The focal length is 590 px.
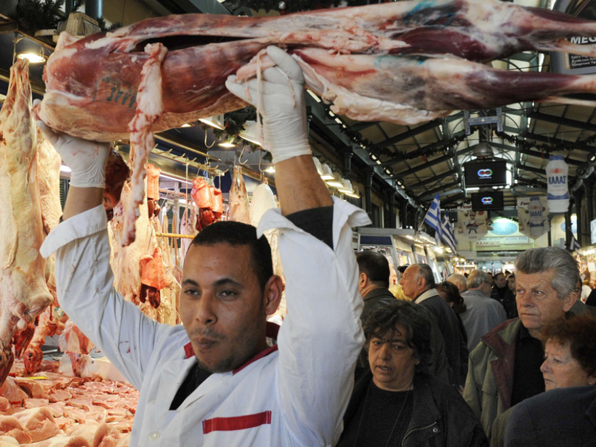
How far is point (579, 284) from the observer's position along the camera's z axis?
2.95 m

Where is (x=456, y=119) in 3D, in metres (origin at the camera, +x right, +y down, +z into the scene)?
(5.38, -3.52, 19.81)

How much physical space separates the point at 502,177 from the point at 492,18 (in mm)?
22304

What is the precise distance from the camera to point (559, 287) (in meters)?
2.85

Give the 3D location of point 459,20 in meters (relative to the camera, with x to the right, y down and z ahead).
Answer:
(0.36, -0.45, 1.30)

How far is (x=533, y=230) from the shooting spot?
2721 cm

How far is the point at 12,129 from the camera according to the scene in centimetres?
295

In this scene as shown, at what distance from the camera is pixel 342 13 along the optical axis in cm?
143

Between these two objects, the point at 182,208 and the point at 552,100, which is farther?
the point at 182,208

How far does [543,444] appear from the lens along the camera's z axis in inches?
63.1

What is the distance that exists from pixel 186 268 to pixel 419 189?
3028 centimetres

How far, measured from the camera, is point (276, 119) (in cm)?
135

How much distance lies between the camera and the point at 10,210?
2974 millimetres

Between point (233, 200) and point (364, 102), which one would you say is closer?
point (364, 102)

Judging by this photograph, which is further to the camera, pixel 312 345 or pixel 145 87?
pixel 145 87

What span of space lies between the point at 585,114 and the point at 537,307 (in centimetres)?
1697

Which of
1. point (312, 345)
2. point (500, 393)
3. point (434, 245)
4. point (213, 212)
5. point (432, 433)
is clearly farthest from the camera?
point (434, 245)

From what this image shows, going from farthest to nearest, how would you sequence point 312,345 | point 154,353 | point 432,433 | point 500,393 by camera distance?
point 500,393, point 432,433, point 154,353, point 312,345

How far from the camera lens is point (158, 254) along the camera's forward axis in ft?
14.3

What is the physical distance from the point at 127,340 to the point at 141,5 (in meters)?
4.60

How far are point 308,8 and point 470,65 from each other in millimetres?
2738

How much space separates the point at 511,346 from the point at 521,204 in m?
27.5

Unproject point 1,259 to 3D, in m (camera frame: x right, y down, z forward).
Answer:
(-1.45, 0.18, 2.93)
